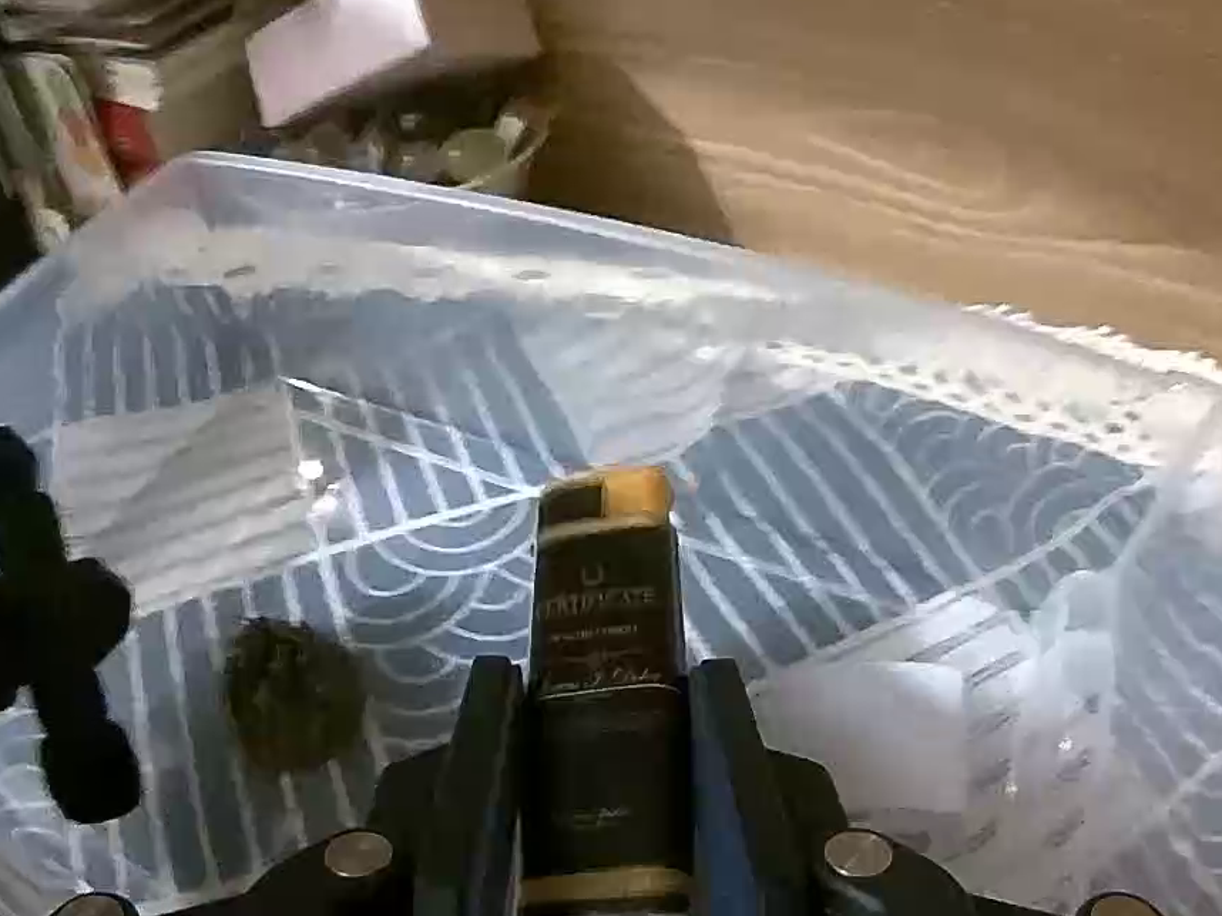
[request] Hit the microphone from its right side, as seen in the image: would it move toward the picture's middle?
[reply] no
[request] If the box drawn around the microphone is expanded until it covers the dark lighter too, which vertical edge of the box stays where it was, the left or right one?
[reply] left
